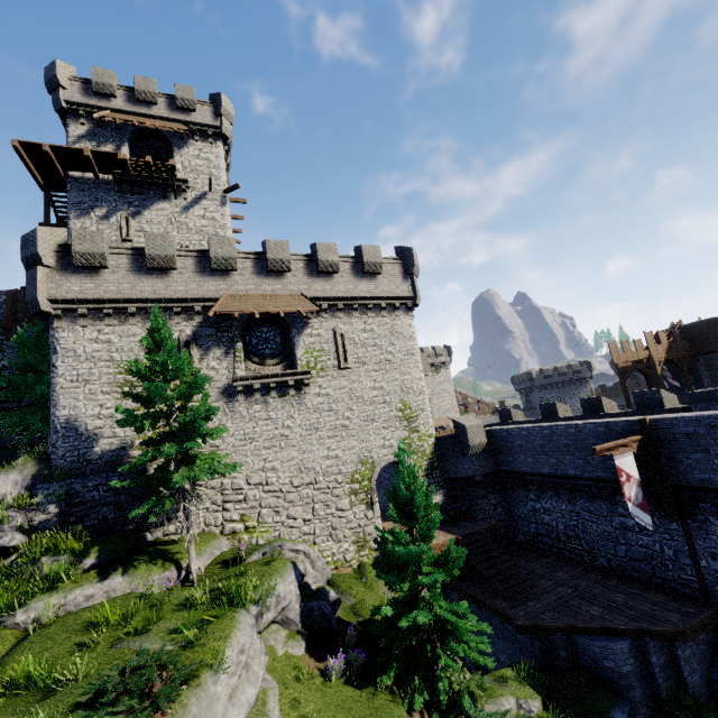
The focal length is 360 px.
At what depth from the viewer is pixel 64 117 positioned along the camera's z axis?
2434 centimetres

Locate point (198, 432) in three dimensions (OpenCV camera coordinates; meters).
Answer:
(-6.25, 2.85, 13.94)

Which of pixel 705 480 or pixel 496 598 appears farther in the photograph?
pixel 496 598

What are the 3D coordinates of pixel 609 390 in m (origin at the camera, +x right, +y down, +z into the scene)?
(46.27, 5.90, 66.25)

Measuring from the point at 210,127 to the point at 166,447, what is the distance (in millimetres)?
25726

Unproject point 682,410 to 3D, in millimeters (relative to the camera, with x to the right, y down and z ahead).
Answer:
(15158, 2391, 16812)

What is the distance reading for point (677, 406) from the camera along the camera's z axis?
17250mm

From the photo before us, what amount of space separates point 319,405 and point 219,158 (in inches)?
827

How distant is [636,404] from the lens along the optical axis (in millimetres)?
18859

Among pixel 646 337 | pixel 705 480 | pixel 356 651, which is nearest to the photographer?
pixel 356 651

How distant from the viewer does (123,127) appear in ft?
82.9

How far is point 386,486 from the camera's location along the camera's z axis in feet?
85.8

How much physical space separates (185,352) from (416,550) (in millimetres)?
11946

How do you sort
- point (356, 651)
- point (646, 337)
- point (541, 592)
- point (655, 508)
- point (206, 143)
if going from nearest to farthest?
point (356, 651) < point (655, 508) < point (541, 592) < point (206, 143) < point (646, 337)

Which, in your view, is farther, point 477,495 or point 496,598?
point 477,495

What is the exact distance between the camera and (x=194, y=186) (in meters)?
26.2

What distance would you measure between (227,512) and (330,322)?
38.0 ft

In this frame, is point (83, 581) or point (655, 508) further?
point (655, 508)

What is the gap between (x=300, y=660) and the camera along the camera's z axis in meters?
11.4

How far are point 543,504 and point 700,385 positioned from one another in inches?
994

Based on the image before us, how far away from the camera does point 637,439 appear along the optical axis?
46.8 feet

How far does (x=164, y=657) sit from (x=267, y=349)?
14.9 m

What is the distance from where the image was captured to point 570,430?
17797mm
